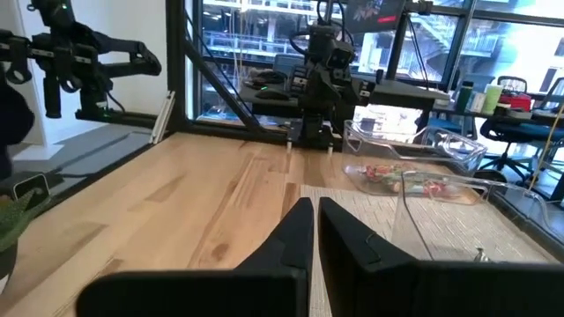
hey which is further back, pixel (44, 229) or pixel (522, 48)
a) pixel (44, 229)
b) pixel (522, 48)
b)
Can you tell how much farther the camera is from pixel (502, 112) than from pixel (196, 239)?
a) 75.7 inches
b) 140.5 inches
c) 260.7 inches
a)
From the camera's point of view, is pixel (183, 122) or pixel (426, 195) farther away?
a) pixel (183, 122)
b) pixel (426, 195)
a)
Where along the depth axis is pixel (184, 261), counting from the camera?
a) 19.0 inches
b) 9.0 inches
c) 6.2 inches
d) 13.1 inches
d)
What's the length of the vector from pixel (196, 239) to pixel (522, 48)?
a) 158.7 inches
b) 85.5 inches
a)
